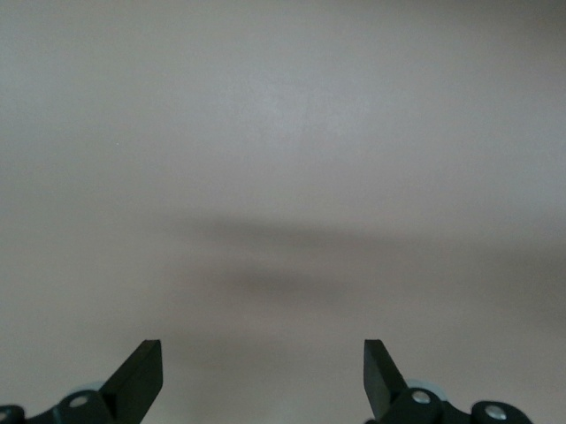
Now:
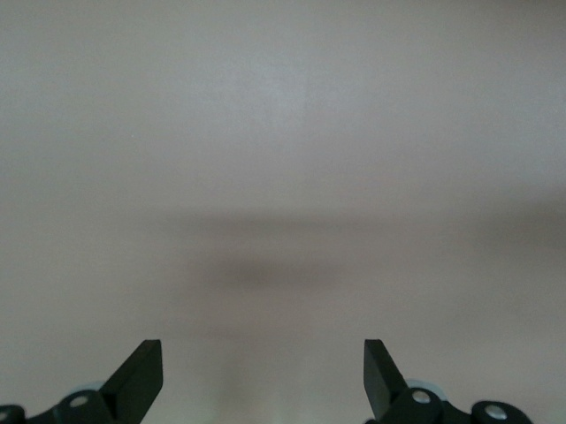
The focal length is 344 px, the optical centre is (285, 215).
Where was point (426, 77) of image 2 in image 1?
[439, 108]
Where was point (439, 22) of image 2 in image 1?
[458, 51]
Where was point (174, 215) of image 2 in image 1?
[154, 231]
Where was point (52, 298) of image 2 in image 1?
[18, 306]
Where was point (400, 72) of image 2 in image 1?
[410, 101]
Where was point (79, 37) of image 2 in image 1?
[73, 37]
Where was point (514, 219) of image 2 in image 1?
[527, 273]
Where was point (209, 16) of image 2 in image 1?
[209, 26]
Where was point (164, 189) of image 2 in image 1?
[145, 203]
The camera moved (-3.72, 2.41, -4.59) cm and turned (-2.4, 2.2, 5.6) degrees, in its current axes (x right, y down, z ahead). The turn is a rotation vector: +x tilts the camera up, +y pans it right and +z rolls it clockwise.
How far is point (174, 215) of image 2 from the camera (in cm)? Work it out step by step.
In image 1: (154, 231)
Lens distortion: small
With the camera's turn undone = (154, 231) rotated by (2.4, -2.2, -5.6) degrees = (140, 230)
Parallax in x = 140 - 174 = -34 px
Pixels from centre = 140 - 285 = -145 px
Depth = (focal length * move right - pixels from centre * move ahead) / parallax = (344 * (-3.72) - (-145) * (-4.59)) / (-34) = (-1279.68 - 665.55) / (-34) = -1945.23 / (-34) = 57.2 cm
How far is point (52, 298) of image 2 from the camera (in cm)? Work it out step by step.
In image 1: (18, 306)
Lens distortion: small
With the camera's turn undone = (18, 306) rotated by (2.4, -2.2, -5.6) degrees = (9, 320)
Parallax in x = 9 - 52 = -43 px
Pixels from centre = 9 - 285 = -276 px
Depth = (focal length * move right - pixels from centre * move ahead) / parallax = (344 * (-3.72) - (-276) * (-4.59)) / (-43) = (-1279.68 - 1266.84) / (-43) = -2546.52 / (-43) = 59.2 cm
